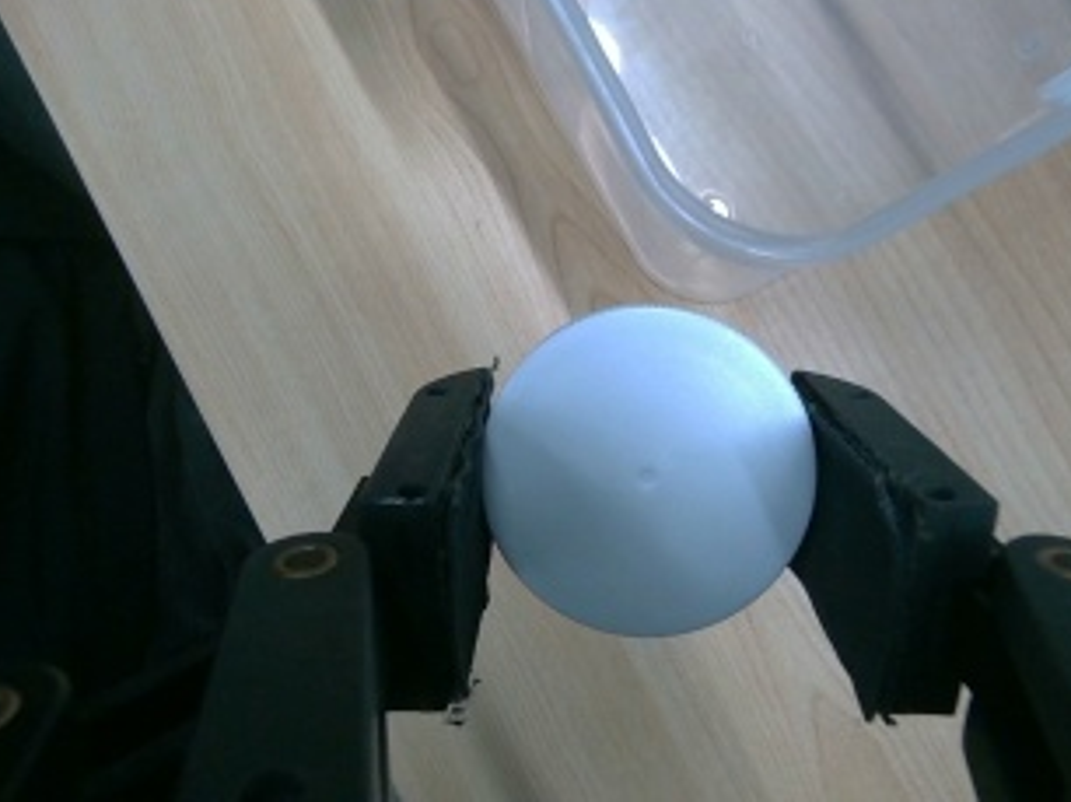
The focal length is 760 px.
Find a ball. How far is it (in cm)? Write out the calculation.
Location: (645, 467)
Opposite edges: (651, 306), (651, 635)
Size in the image = 635 - 306 = 329 px
Real size ≈ 3.7 cm
Distance from the camera = focal length × real size / size in the image = 760 × 3.7 / 329 = 8.5 cm
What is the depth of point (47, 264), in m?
0.307
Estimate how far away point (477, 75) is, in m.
0.252
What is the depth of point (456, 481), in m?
0.077
